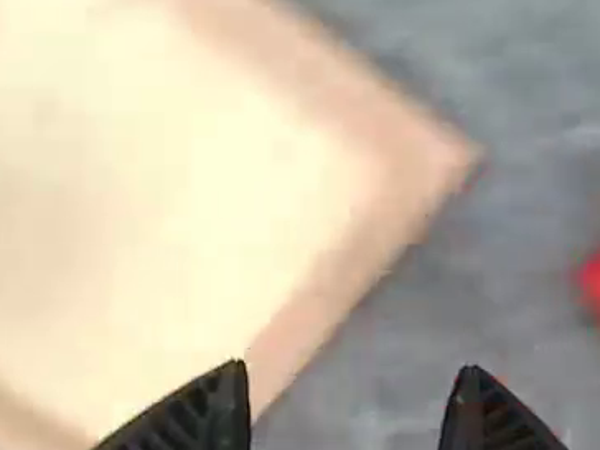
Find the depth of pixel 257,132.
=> Maybe 15.6 centimetres.
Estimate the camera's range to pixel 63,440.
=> Somewhere near 17.3 centimetres.
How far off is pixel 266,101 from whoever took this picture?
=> About 15.5 centimetres from the camera.
